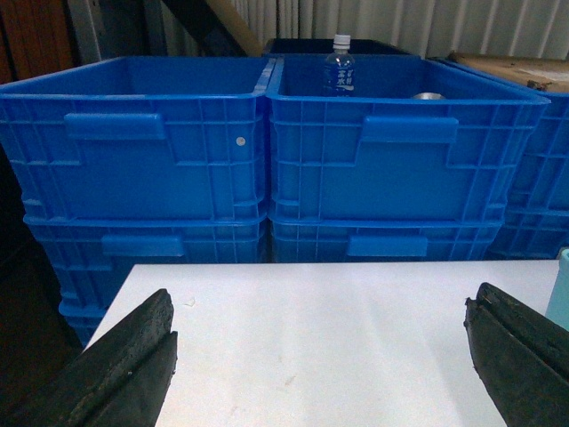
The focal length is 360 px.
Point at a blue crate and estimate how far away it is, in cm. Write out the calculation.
Position in the image: (380, 155)
Opposite edges: (272, 137), (527, 139)
Size in pixels = sqrt((527 - 272)^2 + (139 - 137)^2) = 255 px
True size: about 29.8 cm
Distance from the camera = focal length * true size / size in pixels = 360 * 29.8 / 255 = 42.1 cm
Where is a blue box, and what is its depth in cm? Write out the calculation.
Position in the image: (340, 240)
Opposite edges: (272, 241), (492, 241)
Size in pixels = 492 - 272 = 220 px
True size: about 29.8 cm
Distance from the camera = focal length * true size / size in pixels = 360 * 29.8 / 220 = 48.8 cm
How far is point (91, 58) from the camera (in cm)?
78.5
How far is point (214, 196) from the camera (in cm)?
44.0
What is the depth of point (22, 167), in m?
0.421
